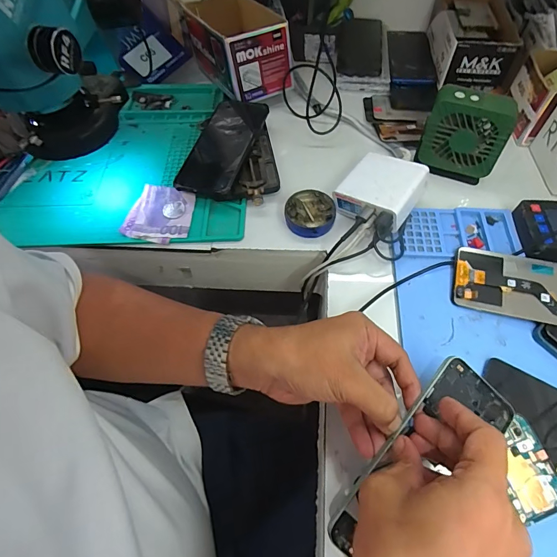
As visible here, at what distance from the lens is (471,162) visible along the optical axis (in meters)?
0.428

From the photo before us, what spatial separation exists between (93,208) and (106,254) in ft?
0.198

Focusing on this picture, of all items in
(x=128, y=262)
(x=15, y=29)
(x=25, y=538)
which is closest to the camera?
(x=25, y=538)

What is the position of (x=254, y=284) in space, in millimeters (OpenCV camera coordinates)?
(-30, 4, 522)

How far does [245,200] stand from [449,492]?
36.1cm

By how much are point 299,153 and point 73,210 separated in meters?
0.297

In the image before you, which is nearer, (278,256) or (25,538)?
(25,538)

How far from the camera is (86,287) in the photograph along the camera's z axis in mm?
360

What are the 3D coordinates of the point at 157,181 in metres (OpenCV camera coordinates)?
(-0.155, -0.131, 0.480)

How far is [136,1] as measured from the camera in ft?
1.261

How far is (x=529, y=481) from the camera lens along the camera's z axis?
29.3 cm

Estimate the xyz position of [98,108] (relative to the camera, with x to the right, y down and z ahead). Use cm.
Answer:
(-18.2, -17.8, 37.5)

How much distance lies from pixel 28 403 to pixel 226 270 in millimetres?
281

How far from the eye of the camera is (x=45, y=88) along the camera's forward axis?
1.027 feet

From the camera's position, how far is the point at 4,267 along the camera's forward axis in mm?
232

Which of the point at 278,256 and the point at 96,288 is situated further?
the point at 278,256

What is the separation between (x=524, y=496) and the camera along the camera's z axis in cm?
29.0

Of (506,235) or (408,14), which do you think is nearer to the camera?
(506,235)

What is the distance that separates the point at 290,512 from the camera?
475 millimetres

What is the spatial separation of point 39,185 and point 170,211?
18.5cm

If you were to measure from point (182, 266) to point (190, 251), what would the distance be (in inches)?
1.70

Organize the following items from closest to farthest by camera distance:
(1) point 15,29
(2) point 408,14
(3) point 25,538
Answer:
(3) point 25,538 < (1) point 15,29 < (2) point 408,14

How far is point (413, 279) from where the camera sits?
1.279 ft
